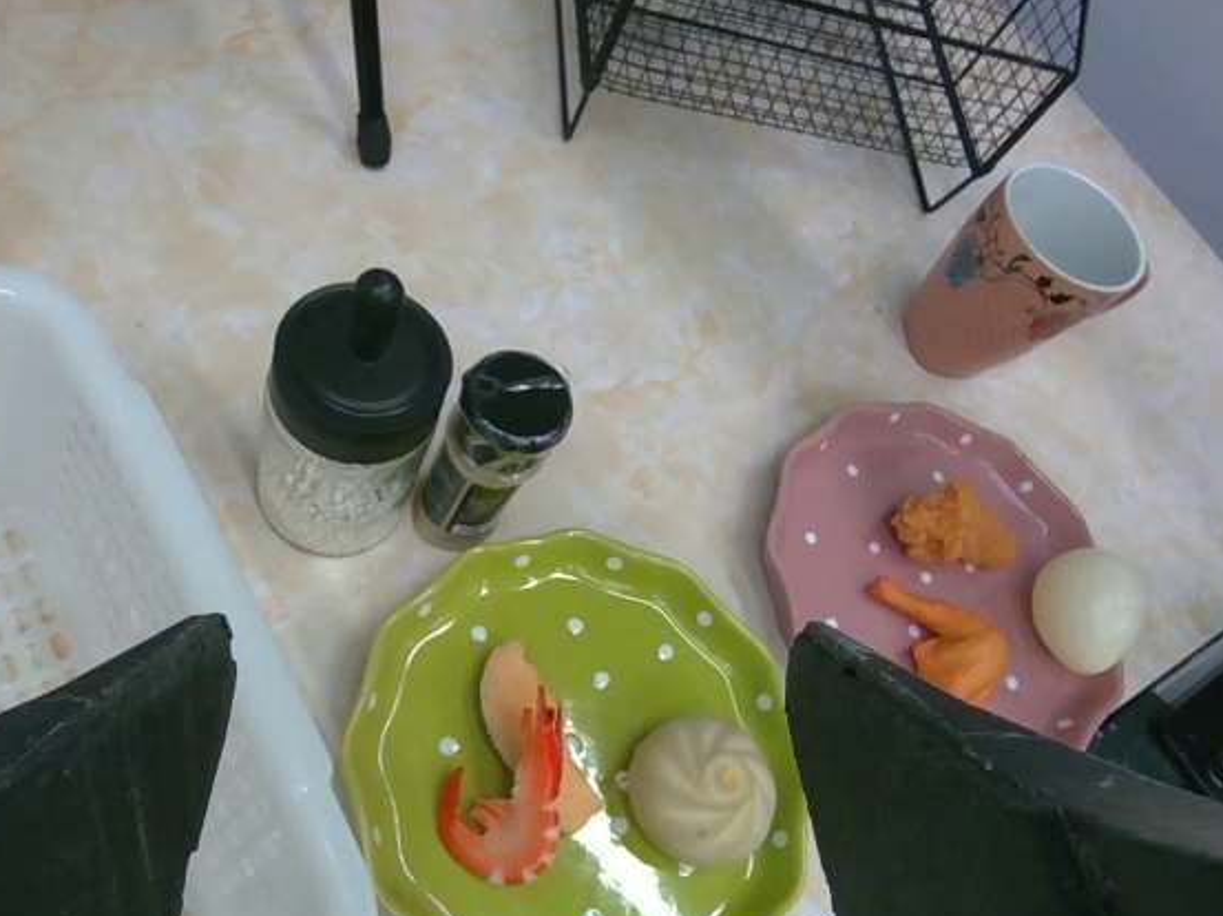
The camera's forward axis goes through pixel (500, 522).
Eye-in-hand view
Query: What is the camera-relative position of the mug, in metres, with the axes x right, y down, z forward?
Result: (0.259, -0.123, 0.455)
